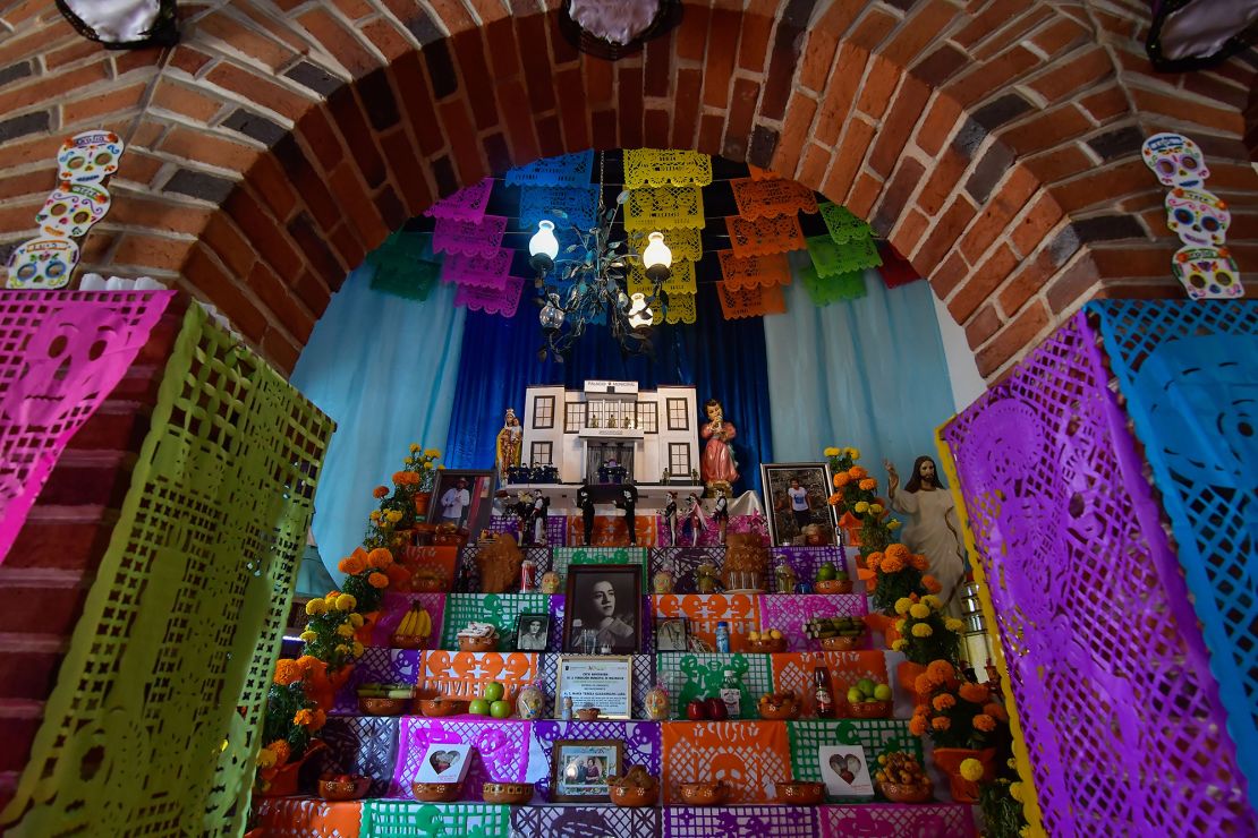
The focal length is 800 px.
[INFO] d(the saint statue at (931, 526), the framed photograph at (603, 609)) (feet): 6.9
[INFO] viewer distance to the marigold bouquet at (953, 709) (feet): 9.7
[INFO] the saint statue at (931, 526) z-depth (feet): 15.1
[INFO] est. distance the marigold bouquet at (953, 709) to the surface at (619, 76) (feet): 8.2
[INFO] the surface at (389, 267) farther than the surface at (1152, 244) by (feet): 13.8
